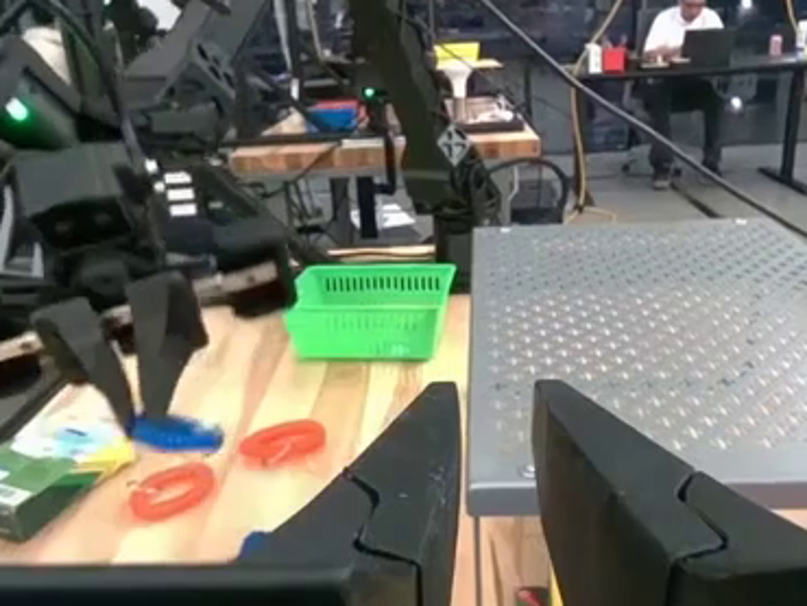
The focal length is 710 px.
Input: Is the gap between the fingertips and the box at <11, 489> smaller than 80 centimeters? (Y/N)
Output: Y
